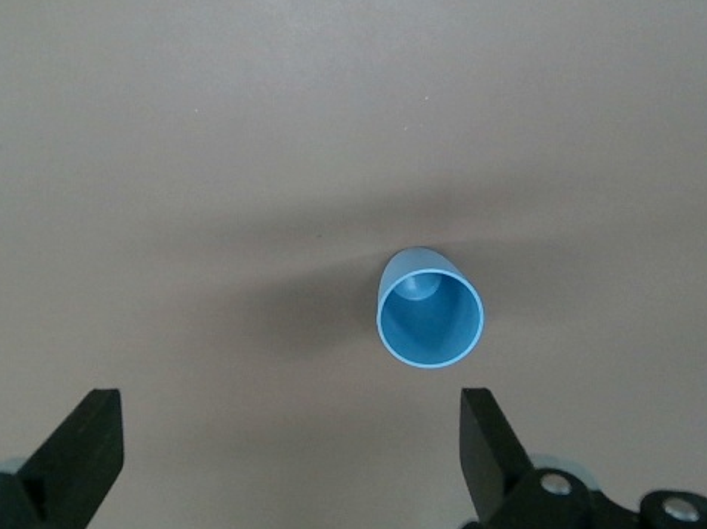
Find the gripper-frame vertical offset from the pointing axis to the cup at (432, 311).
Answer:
8.0cm down
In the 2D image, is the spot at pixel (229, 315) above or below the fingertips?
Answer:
above
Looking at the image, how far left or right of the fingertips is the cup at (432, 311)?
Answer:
10.0cm to the right
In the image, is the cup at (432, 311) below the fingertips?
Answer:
no
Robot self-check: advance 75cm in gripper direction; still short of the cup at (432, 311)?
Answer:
no
